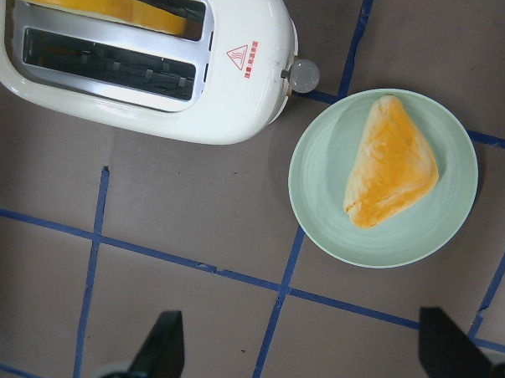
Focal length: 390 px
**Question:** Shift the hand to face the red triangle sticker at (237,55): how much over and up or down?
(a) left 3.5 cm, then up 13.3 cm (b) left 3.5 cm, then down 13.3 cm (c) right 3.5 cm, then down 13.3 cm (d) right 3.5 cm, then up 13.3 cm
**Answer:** a

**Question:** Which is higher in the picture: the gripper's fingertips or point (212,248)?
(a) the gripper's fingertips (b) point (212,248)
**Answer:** b

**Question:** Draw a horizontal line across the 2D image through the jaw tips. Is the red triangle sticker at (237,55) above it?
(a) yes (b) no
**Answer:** a

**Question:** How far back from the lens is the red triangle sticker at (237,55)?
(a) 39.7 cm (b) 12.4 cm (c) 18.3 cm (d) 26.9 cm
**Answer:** d

